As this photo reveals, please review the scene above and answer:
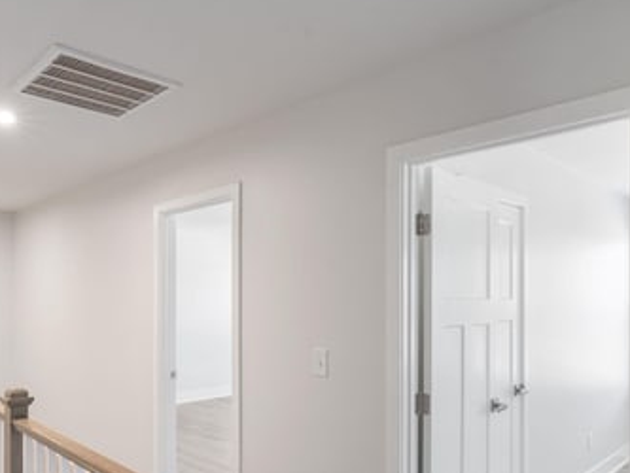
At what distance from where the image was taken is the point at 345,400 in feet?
7.50

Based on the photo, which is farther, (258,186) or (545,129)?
(258,186)

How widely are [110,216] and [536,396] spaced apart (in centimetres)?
315

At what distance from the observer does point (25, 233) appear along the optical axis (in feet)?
16.1

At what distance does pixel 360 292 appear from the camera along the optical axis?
2284 mm

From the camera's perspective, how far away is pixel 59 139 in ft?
9.57

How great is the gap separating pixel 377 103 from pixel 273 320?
1131 mm

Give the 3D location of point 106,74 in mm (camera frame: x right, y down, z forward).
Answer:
(-891, -681, 2133)

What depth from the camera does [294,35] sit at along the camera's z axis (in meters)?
1.95

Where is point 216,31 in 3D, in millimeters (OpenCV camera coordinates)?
(-367, -727, 1884)

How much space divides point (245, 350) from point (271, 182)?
2.98 feet

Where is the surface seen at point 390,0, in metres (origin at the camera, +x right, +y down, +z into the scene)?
(0.22, -0.74, 1.79)

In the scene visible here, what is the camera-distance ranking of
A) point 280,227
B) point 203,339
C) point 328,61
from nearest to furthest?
1. point 328,61
2. point 280,227
3. point 203,339

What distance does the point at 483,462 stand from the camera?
103 inches

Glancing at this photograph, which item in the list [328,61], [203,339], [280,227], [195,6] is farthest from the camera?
[203,339]

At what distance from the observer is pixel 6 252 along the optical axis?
5053 millimetres

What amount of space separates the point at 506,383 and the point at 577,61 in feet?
5.67

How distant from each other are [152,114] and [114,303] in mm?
1653

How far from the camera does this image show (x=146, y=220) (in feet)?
11.2

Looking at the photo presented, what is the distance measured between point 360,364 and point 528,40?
134 cm

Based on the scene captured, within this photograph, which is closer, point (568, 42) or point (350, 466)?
point (568, 42)

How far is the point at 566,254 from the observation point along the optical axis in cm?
406

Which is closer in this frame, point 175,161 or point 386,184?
point 386,184
